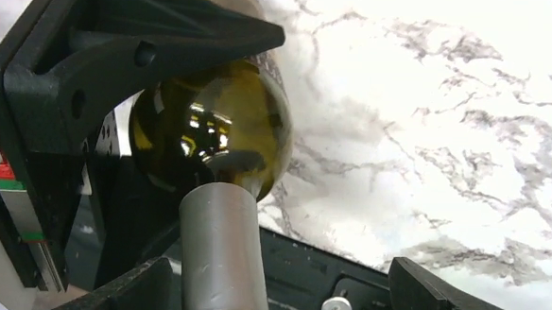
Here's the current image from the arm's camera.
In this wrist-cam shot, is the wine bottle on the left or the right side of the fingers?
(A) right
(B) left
B
